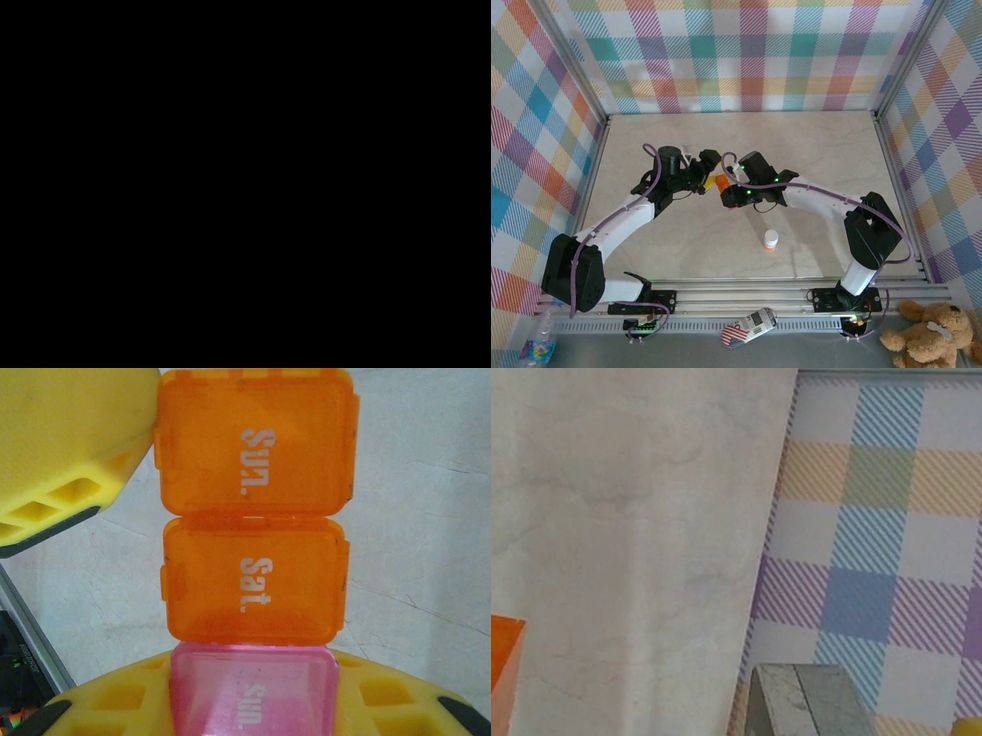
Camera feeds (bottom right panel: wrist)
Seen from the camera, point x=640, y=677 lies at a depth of 49.0 centimetres.
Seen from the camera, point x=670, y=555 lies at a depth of 50.9 centimetres.
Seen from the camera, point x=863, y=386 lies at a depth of 83.1 centimetres.
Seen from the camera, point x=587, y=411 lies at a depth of 36.7 centimetres.
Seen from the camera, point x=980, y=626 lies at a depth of 72.7 centimetres.
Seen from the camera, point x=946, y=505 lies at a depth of 76.6 centimetres.
